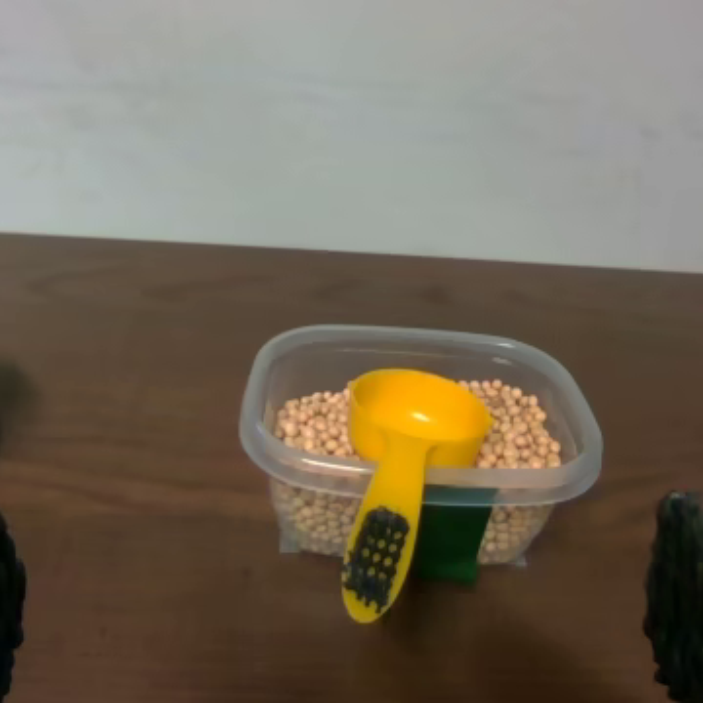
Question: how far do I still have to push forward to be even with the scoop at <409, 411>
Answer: 20.0 cm.

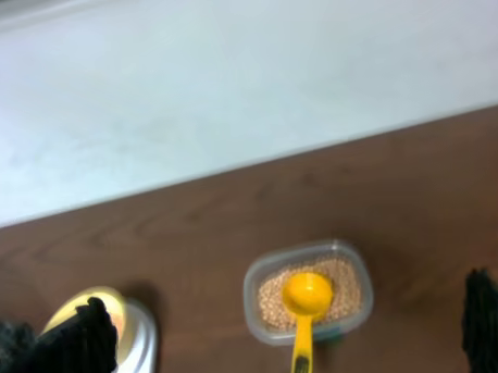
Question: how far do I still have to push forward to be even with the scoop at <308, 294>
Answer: 29.6 cm.

